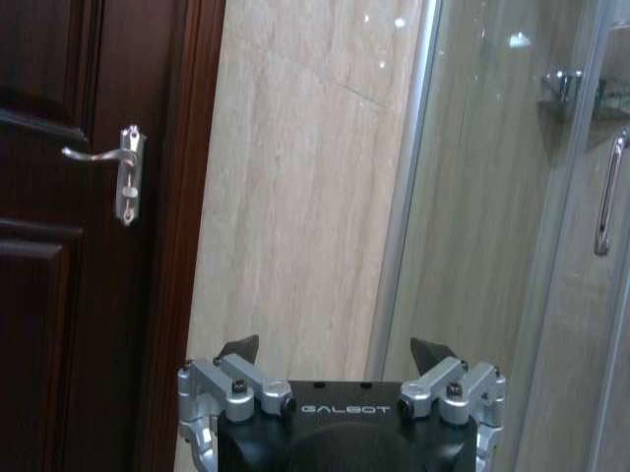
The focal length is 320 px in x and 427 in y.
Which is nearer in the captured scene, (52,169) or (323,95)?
(52,169)

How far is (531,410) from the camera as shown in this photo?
0.555m

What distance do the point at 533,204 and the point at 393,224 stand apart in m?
0.315

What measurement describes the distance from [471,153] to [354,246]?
0.302 m

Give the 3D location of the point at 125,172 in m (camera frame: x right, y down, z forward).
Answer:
(-0.361, -0.096, 0.599)

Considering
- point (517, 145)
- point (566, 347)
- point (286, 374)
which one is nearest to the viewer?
point (566, 347)

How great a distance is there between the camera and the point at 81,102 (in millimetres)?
567

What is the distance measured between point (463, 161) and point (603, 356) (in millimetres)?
363

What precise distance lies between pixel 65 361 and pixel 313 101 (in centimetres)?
61.4

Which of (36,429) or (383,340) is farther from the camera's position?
(383,340)

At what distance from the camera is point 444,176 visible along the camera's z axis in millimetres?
745

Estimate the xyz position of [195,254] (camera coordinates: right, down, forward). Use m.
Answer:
(-0.223, 0.018, 0.582)

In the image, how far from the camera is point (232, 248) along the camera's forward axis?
2.092ft

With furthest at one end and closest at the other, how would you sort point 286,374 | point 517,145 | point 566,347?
point 286,374, point 517,145, point 566,347

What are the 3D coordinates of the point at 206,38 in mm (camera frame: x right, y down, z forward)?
(-194, -263, 554)

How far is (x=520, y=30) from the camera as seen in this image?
2.095 feet

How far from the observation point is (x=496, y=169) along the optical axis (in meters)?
0.647

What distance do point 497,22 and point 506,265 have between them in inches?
15.46

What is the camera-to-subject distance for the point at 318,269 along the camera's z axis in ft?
2.447

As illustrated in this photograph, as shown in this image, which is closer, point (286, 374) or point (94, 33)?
point (94, 33)

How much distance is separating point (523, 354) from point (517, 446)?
0.123 meters

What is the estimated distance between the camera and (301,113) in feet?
2.221

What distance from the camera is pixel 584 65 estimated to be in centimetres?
54.2
